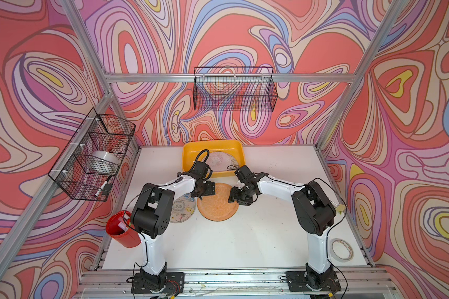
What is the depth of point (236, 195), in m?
0.871
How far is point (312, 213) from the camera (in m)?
0.529
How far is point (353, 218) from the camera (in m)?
0.965
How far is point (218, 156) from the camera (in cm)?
114.3
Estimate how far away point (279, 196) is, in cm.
63.6
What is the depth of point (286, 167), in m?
1.117
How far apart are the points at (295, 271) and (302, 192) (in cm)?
40.8
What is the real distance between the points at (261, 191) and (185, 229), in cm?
43.1
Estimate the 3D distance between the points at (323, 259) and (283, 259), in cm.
24.5
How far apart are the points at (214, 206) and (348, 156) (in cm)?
73.5
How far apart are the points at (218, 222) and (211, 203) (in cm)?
9.8
